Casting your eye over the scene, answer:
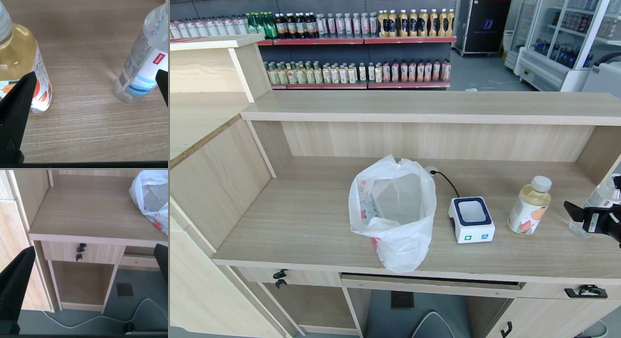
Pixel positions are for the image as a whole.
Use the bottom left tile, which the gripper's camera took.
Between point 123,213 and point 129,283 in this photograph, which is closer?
point 123,213

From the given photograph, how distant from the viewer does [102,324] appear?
94.5cm

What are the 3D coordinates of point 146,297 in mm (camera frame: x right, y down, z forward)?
(435, 304, 1060)

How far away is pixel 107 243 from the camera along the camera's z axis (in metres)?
0.484

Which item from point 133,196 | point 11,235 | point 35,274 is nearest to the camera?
point 11,235

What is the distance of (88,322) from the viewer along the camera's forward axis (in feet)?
3.124

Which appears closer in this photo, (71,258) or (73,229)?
(73,229)

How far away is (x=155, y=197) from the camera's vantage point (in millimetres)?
636

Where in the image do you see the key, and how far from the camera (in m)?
(79,256), 0.516 m

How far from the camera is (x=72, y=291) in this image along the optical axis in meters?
0.959

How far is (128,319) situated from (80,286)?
1.208ft

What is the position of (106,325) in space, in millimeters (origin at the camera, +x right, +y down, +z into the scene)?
(141, 445, 943)

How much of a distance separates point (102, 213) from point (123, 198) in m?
0.140

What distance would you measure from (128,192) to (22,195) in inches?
17.90

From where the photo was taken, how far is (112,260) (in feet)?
1.864

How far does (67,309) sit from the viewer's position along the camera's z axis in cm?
99.9

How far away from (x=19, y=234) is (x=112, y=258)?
12.93 inches

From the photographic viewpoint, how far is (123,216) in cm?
54.8
